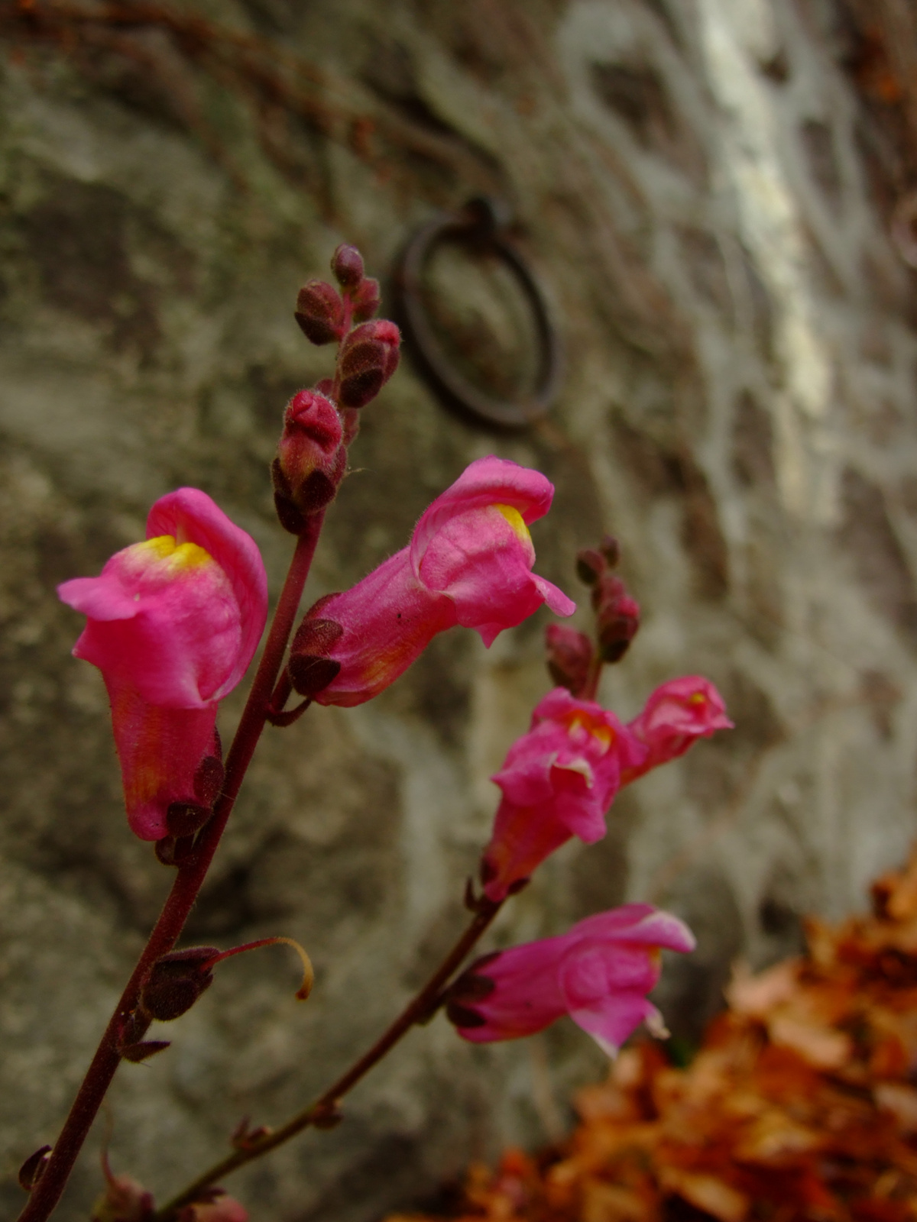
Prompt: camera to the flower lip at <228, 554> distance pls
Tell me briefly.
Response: Maybe 132 mm.

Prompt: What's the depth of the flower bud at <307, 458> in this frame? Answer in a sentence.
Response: The depth is 132 mm.

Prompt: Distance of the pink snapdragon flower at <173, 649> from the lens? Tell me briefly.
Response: 124 mm, roughly.

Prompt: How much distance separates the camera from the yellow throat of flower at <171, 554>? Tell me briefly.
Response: Roughly 129 mm from the viewpoint.

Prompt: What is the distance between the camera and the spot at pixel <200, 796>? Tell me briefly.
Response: 131 mm or so.

